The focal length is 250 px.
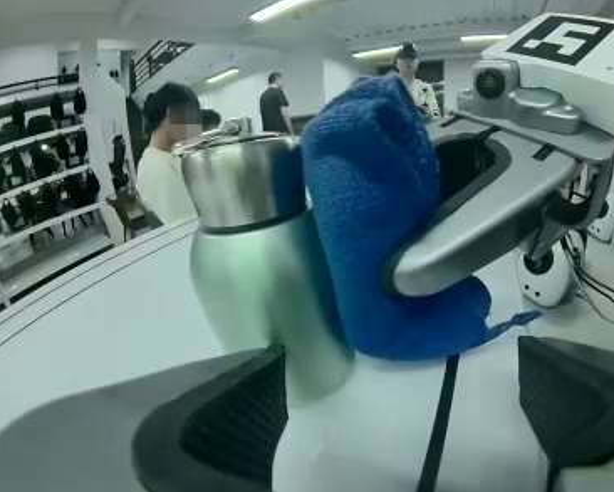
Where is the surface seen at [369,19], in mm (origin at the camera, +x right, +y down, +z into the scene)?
(714, -3654, 3102)

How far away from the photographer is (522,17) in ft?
6.46

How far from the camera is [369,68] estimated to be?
4.72 metres

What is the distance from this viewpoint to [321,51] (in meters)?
4.00

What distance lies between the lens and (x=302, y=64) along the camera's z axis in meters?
4.27

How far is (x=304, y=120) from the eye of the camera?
188.19 inches

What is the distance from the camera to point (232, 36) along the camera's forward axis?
139.03 inches

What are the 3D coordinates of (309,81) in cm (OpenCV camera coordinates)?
(-13.7, -311.4, 438.8)

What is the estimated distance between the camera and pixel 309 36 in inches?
154.17

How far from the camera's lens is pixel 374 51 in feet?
12.77

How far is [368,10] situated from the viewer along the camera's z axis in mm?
2824

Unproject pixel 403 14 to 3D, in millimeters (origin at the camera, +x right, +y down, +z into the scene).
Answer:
(1182, -3601, 2783)
